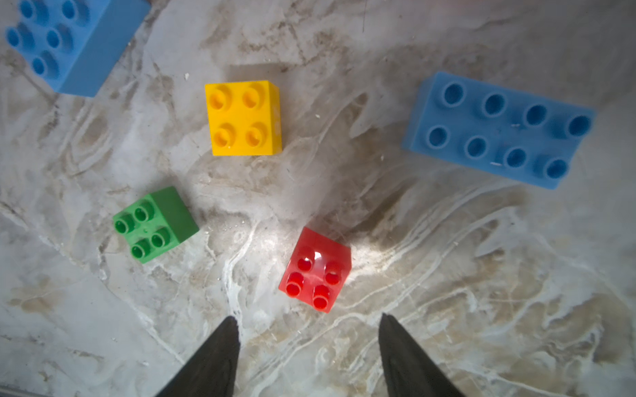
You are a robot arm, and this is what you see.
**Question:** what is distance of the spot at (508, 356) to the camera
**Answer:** Approximately 146 mm.

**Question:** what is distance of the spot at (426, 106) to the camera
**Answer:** Approximately 101 mm.

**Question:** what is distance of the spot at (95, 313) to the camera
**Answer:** Approximately 176 mm.

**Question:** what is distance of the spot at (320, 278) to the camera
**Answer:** Approximately 122 mm.

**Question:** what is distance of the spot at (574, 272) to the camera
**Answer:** Approximately 129 mm.

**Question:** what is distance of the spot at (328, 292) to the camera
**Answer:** Approximately 124 mm.

